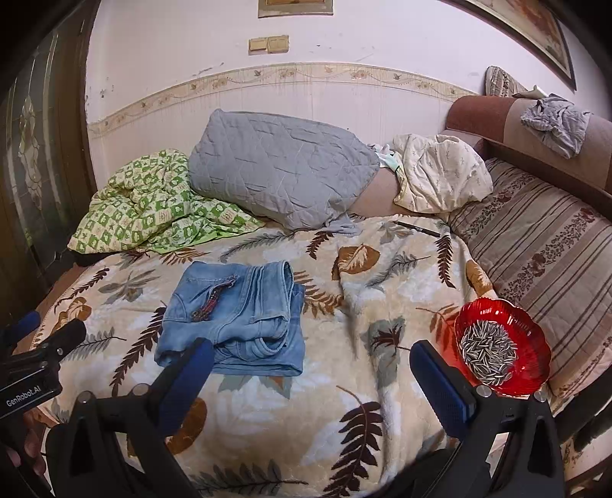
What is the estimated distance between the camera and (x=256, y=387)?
277 mm

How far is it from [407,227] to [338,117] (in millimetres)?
567

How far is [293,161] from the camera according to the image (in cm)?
61.5

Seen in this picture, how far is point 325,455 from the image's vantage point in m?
0.208

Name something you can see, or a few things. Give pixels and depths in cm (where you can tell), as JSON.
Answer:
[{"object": "bunched cloth", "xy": [439, 175], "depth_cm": 65.4}, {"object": "bowl", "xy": [536, 344]}, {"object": "crumpled quilt", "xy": [153, 207], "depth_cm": 55.0}, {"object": "folded pants", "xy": [233, 318], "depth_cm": 31.7}, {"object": "blanket", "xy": [344, 402], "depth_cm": 26.1}, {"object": "pillow", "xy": [279, 172], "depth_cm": 60.8}]

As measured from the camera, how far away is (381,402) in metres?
0.251

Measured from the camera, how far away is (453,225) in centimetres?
64.9

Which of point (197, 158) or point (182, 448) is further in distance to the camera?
point (197, 158)

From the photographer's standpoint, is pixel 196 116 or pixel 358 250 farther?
pixel 196 116

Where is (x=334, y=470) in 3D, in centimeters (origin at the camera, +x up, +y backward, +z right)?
(-22.9, -19.4, 2.8)

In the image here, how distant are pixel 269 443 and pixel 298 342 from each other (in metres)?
0.145

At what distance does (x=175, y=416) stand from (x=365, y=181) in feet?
2.447

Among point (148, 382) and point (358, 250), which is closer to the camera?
point (148, 382)

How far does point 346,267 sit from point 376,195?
35.5 cm

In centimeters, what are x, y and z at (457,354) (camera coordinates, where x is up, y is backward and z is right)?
(-13.3, -29.8, 23.1)

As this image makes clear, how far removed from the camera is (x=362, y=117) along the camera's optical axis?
0.833 m

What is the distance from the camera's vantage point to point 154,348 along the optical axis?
0.312m

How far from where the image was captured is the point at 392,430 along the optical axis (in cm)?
21.7
